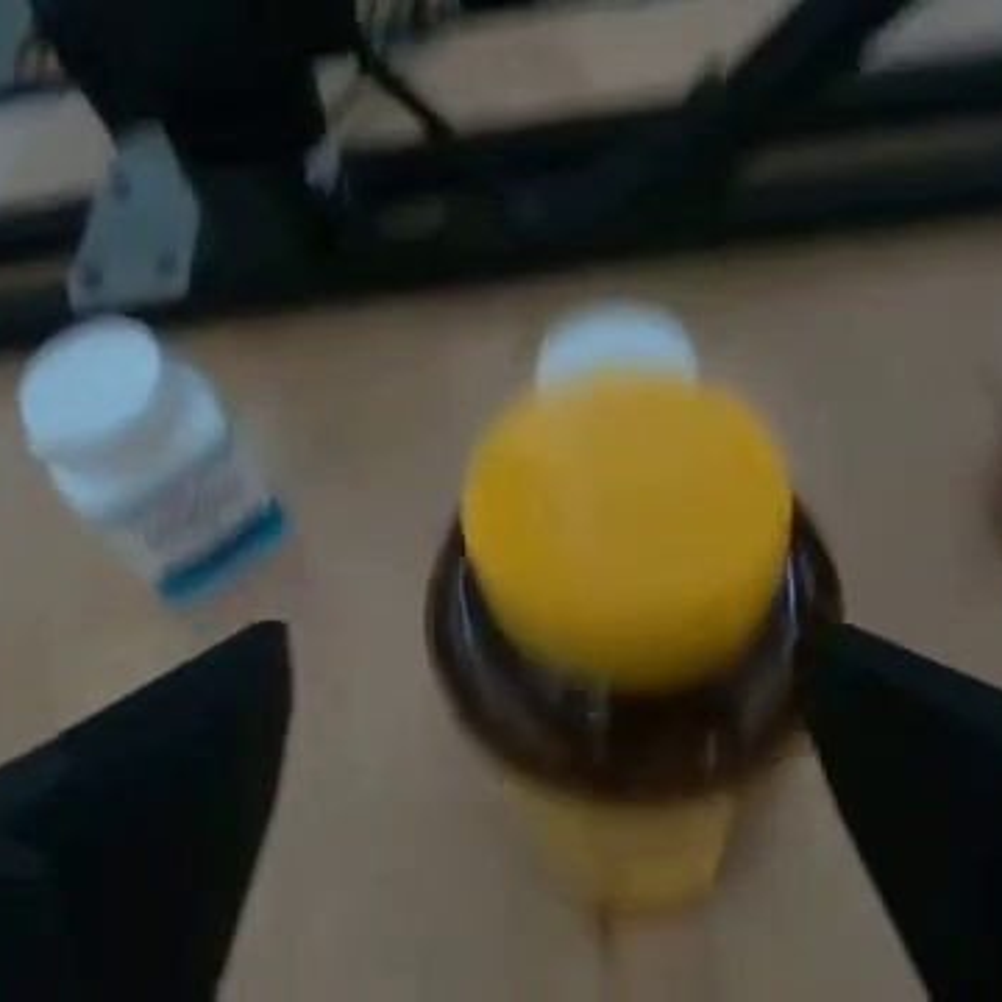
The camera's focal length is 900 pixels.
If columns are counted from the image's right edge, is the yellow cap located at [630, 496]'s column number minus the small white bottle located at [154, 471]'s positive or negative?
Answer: negative
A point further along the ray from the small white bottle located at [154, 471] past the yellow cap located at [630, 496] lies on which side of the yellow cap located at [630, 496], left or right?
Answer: right
